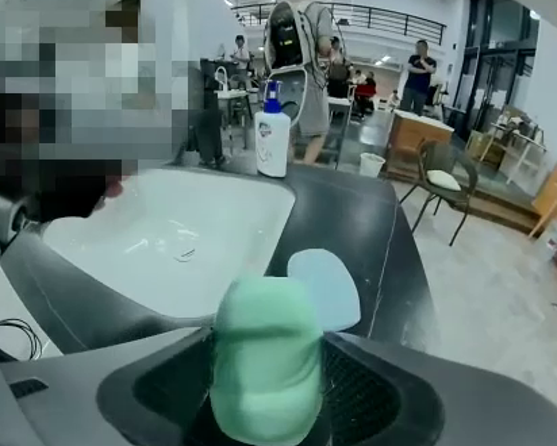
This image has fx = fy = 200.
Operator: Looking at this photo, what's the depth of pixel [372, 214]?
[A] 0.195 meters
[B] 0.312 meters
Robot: [B] 0.312 meters
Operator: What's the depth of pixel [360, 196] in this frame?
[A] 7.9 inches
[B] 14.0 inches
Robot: [B] 14.0 inches
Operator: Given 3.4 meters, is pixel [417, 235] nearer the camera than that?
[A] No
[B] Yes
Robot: [B] Yes
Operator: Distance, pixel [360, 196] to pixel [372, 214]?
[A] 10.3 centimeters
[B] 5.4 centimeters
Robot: [B] 5.4 centimeters
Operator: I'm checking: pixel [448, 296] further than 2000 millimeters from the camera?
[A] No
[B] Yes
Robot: [A] No
